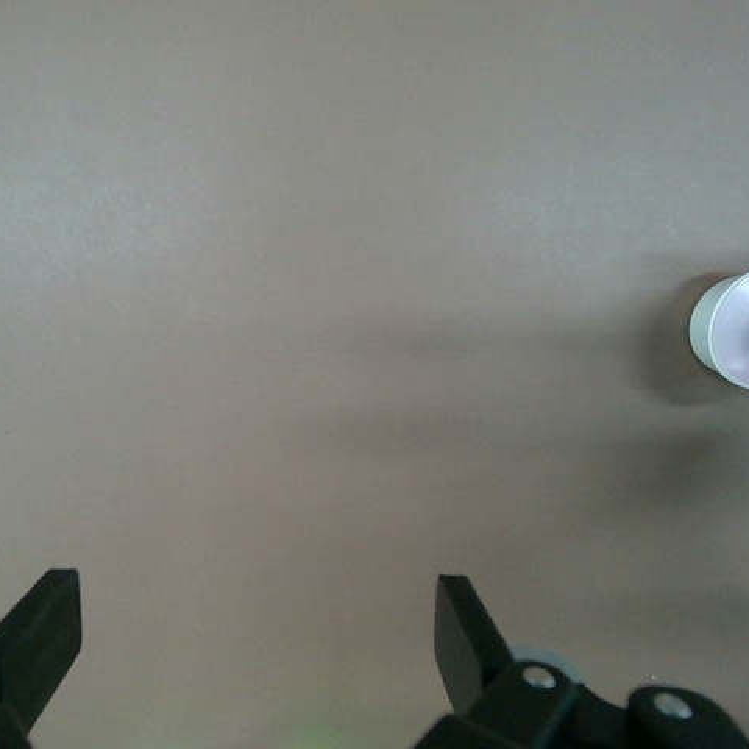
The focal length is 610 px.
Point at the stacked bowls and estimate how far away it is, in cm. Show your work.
Position in the image: (746, 325)
Edges: (738, 275), (738, 386)
Span in pixels = 386 - 275 = 111 px
Real span ≈ 10.7 cm
Distance from the camera = focal length × real span / span in pixels = 610 × 10.7 / 111 = 58.8 cm
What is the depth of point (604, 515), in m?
0.64
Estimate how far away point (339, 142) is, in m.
0.57
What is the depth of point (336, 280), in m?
0.59
